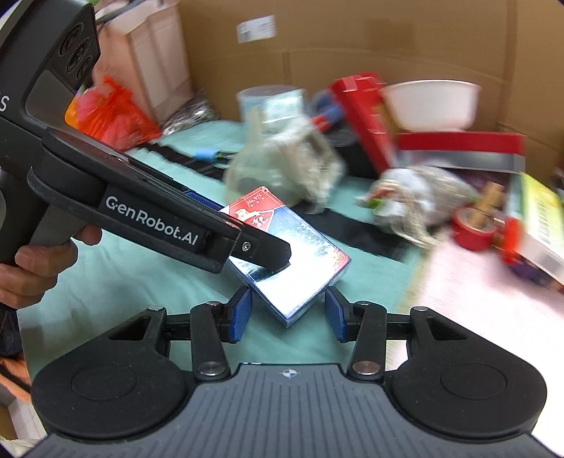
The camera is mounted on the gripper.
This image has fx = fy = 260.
Prompt: Kindly provide the distance between the point at (391,198) and the point at (154,122).
(A) 26.6 centimetres
(B) 52.2 centimetres
Response: B

Prompt: Tell me how far into the scene the point at (337,177) sits, measured from the camera.
(A) 26.4 centimetres
(B) 13.5 centimetres
Response: A

Prompt: How far does the camera sit from the point at (395,294)?
(A) 35.9 centimetres
(B) 7.8 centimetres
(C) 16.7 centimetres
Response: C

Prompt: Would you say the point at (197,151) is behind the point at (391,198), depth-wise, from the camera's view?
(A) Yes
(B) No
Response: A

